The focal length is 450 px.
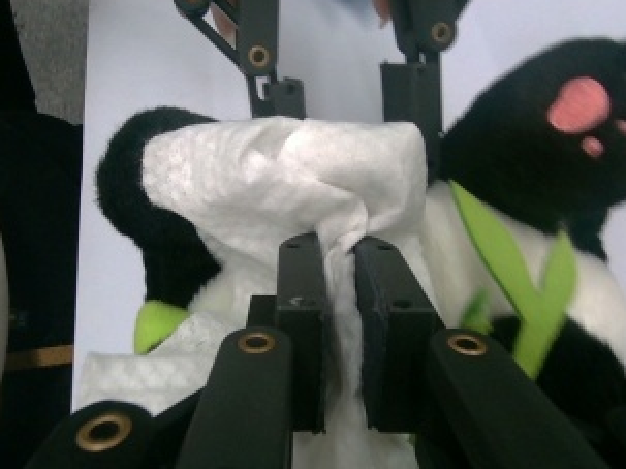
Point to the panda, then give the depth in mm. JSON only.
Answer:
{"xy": [565, 145], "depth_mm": 110}

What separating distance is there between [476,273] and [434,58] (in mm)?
65

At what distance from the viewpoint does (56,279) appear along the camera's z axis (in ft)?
1.001

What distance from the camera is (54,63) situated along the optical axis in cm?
111.8

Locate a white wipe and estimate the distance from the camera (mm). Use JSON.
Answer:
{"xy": [286, 184], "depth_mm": 86}

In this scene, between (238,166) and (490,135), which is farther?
(490,135)

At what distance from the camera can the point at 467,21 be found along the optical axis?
0.312m

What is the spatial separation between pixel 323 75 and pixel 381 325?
236 mm

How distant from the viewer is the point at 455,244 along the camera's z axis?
11.4 centimetres

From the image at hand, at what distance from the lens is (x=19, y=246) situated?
0.980 feet

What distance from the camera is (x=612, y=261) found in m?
0.244

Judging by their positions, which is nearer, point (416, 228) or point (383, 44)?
point (416, 228)

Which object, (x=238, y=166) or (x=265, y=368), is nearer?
(x=265, y=368)

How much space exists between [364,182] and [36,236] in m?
0.297

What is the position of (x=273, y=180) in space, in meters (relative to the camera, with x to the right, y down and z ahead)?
(-0.008, -0.010, 0.085)

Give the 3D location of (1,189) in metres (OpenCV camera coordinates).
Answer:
(-0.216, -0.032, 0.298)

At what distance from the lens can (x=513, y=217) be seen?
121 millimetres

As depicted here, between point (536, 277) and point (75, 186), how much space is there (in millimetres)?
319

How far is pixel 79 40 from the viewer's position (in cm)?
115.3
